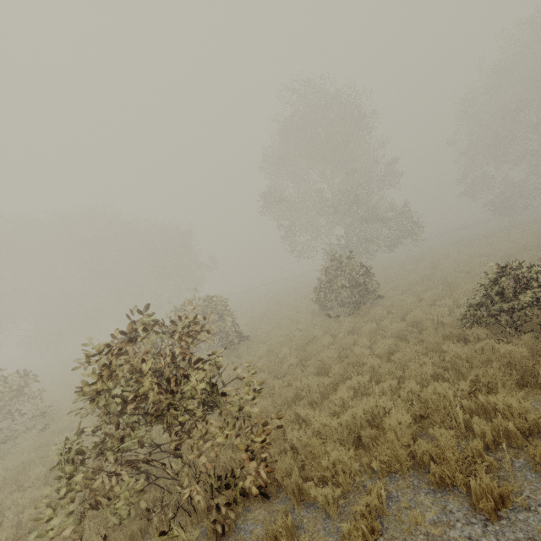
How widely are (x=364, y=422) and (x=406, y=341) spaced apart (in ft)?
16.9

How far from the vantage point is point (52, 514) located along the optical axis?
3.97 meters

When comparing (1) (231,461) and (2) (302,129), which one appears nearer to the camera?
(1) (231,461)

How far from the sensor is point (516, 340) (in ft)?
22.2

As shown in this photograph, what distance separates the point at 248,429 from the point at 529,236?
2604cm

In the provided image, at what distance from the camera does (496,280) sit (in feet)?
23.8

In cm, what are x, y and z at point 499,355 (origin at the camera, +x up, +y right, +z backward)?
(-195, 525, -621)

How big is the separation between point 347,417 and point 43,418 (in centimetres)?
1253

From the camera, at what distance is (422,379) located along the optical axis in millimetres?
6621

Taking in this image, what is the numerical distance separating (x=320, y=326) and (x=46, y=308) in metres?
33.8

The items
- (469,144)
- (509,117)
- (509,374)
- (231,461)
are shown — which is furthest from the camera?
(469,144)

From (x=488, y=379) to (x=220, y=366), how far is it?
586 centimetres

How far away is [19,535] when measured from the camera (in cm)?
579

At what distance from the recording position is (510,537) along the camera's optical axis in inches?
125

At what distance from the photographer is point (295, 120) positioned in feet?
73.7

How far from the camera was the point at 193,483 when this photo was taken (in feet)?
16.3

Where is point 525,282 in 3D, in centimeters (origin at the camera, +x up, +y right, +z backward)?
(-35, 720, -764)

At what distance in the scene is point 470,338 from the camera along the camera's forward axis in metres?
7.73

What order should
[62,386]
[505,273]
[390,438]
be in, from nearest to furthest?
[390,438]
[505,273]
[62,386]

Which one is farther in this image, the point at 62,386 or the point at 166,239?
the point at 166,239

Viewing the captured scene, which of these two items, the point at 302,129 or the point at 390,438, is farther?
the point at 302,129

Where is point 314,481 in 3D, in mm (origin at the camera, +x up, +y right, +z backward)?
(-3503, 737, -4492)

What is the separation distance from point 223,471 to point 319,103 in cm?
2481
